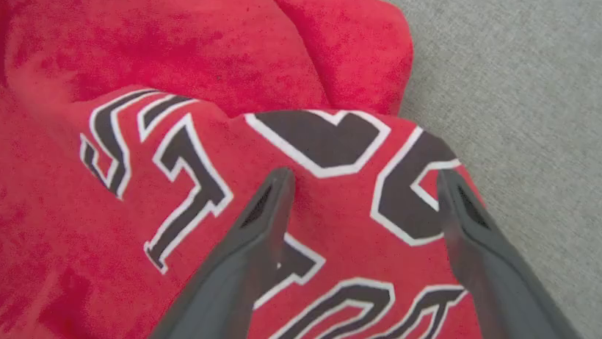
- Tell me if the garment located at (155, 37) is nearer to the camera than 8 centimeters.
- no
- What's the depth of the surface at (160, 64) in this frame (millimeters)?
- 145 millimeters
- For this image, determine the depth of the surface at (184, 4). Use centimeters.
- 13.7 centimeters
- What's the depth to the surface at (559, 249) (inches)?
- 6.1 inches
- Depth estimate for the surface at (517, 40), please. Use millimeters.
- 162 millimeters
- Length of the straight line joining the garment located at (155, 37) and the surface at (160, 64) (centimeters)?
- 1.0 centimeters
